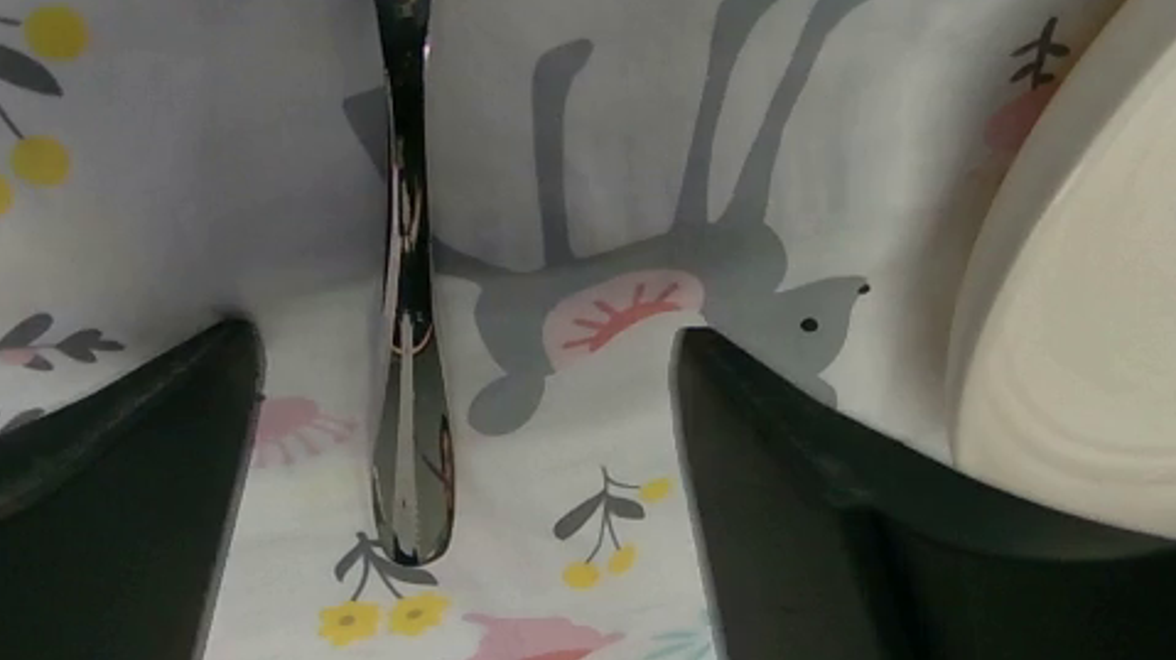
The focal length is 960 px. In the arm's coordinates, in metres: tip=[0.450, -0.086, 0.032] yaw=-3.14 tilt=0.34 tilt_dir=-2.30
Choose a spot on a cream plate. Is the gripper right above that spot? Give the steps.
Cream plate: at (1125, 325)
Where the gripper would land: (460, 323)
Error right in the image ≈ 0.126 m
Error up in the image ≈ -0.019 m
Image right, in the arm's axes = (cos(yaw), sin(yaw)) = (cos(-3.14), sin(-3.14)) = (-1.000, -0.002)
Image up, in the arm's axes = (-sin(yaw), cos(yaw)) = (0.002, -1.000)
Move = error right × image right + error up × image up = 0.126 × (-1.000, -0.002) + (-0.019) × (0.002, -1.000) = (-0.126, 0.019) m
Goal = tip + move = (0.450, -0.086) + (-0.126, 0.019) = (0.324, -0.067) m
Length of the move = √((-0.126)² + 0.019²) = 0.127 m
Lined up (within 0.02 m)? 0.127 ≥ 0.02, so no
